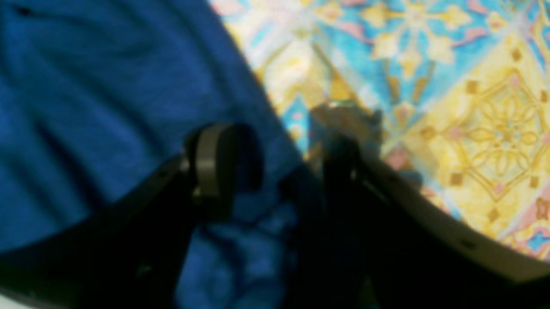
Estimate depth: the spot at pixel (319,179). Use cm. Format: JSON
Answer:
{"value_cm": 13.2}
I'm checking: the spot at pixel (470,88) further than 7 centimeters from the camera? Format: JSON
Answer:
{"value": true}
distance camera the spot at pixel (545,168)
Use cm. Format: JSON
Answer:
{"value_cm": 14.6}
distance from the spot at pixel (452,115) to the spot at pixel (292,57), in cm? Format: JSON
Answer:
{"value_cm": 10.2}
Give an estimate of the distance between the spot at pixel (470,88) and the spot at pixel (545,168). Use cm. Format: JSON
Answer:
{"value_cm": 7.3}
